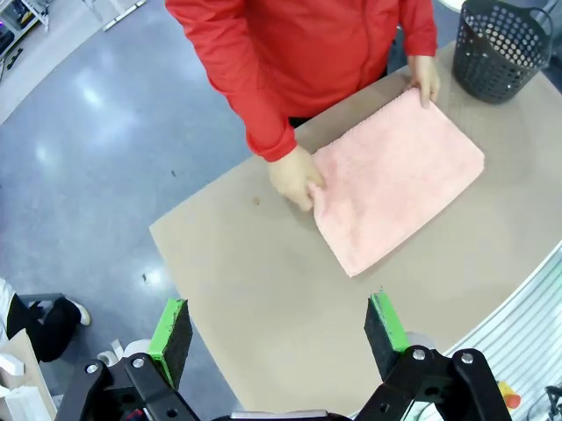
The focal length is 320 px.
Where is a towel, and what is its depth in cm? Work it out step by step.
Pixel: (400, 166)
Edges: (350, 129), (423, 225)
Span in pixels = sqrt((423 - 350)^2 + (225 - 129)^2) = 121 px
Real span ≈ 26.0 cm
Depth = focal length * real span / span in pixels = 320 * 26.0 / 121 = 68.8 cm
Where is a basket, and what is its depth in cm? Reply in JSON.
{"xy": [502, 48], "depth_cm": 64.9}
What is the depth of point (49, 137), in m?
2.156
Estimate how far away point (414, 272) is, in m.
0.609
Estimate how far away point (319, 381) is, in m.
0.584
